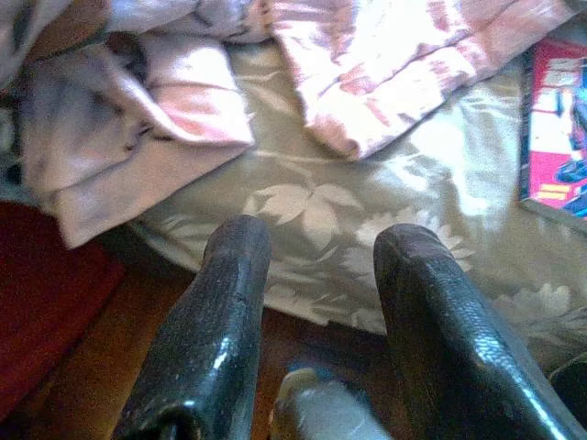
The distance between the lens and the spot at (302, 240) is 12in.
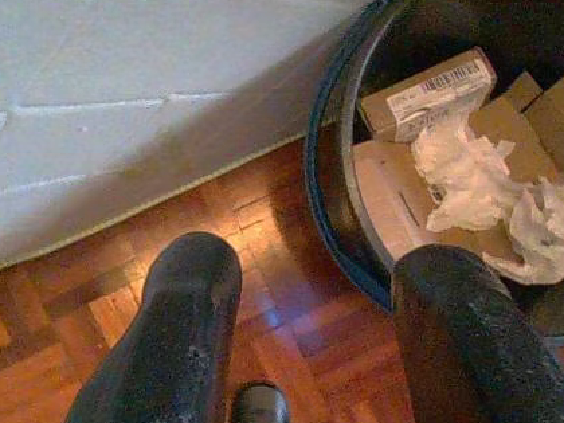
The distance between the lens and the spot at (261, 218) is 25in.
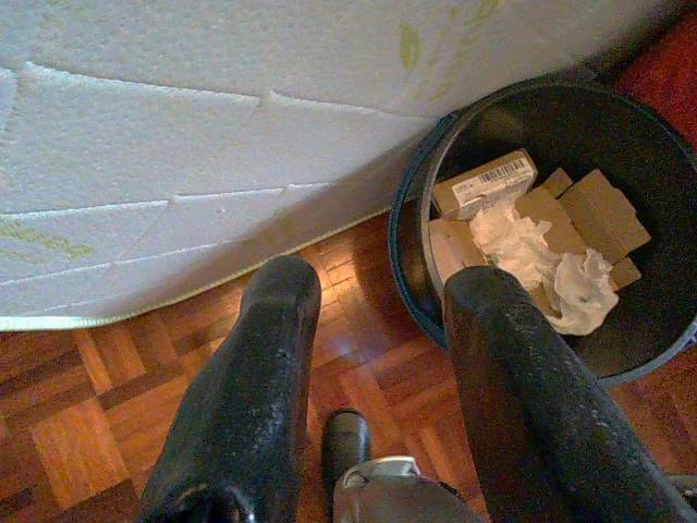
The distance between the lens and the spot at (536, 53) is 13in.
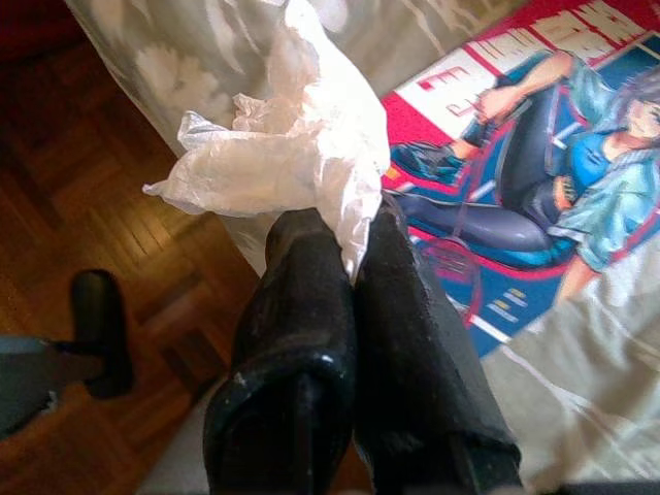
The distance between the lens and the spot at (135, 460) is 25in.
